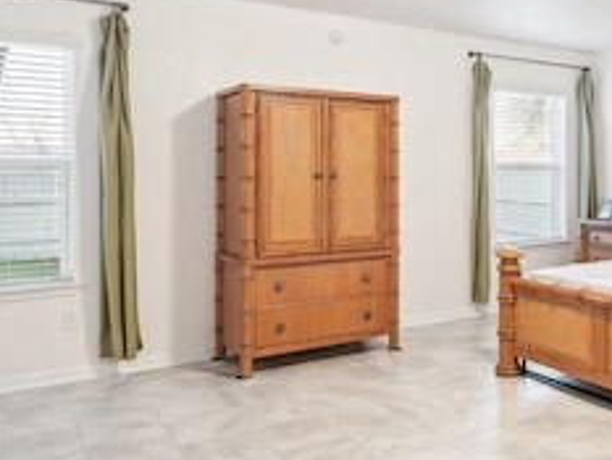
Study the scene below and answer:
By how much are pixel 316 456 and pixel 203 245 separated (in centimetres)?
203

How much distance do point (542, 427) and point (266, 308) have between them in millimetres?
1872

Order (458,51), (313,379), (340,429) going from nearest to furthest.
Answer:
(340,429) < (313,379) < (458,51)

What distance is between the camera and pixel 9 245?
14.5 feet

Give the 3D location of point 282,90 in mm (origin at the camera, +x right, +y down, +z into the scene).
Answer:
(-104, -868, 4394)

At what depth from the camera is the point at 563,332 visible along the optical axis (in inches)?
145

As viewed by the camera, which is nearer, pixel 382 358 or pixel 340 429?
pixel 340 429

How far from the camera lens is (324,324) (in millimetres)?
4604

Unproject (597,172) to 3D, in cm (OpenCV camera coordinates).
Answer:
(275, -54, 612)

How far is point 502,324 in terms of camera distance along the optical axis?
13.3 ft

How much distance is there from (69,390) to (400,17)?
127 inches

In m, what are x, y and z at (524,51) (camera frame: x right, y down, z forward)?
(1.95, -1.59, 5.87)

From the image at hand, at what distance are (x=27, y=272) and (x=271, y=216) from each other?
139 centimetres

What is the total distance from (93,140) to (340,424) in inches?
89.5

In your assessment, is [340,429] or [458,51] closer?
[340,429]

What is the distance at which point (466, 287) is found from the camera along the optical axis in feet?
18.8

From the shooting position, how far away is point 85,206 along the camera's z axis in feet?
14.8

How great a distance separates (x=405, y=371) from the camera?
4.28 metres

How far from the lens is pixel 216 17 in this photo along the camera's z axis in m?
4.75

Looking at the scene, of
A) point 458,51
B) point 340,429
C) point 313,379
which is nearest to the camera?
point 340,429

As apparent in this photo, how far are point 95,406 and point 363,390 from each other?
1.39 metres

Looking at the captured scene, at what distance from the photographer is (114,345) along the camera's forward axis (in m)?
4.43

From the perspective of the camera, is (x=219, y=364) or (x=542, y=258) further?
(x=542, y=258)
